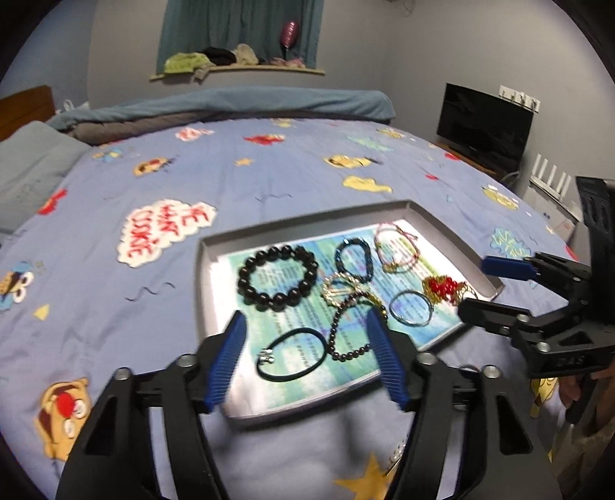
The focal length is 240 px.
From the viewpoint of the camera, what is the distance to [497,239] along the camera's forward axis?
0.335 m

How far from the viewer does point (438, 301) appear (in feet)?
0.735

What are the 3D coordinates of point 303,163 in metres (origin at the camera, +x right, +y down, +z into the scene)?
(-0.009, -0.203, 0.504)

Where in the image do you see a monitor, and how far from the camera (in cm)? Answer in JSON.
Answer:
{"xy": [484, 123], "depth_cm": 103.1}

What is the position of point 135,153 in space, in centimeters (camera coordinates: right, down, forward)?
(-53.6, -31.4, 54.5)

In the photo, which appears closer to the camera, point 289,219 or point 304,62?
point 289,219

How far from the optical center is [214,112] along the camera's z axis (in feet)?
2.803

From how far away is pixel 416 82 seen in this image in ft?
5.088

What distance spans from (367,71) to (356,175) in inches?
90.51

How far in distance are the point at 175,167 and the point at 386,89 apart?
94.61 inches

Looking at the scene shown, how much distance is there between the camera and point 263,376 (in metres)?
0.162

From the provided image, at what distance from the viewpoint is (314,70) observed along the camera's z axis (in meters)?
1.770

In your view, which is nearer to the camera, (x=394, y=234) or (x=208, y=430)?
(x=208, y=430)

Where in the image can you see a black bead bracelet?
[276, 277]

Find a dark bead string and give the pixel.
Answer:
(347,327)

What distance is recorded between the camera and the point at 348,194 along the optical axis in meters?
0.396

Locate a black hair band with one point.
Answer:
[291,354]

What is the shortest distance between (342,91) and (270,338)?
1280 millimetres

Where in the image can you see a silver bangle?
(410,313)

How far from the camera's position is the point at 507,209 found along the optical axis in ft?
1.487

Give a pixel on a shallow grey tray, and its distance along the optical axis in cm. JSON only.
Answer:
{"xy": [207, 276], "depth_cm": 22.9}

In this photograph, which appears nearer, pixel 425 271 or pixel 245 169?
pixel 425 271

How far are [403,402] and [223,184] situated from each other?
1.406 ft
